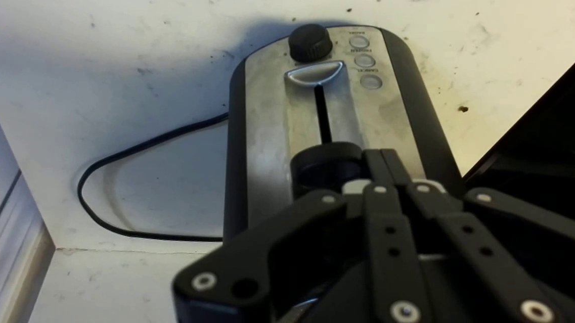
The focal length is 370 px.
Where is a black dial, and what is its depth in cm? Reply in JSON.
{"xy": [311, 43], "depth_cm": 23.5}
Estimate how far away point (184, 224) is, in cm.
46.4
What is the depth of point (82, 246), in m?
0.48
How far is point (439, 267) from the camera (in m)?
0.09
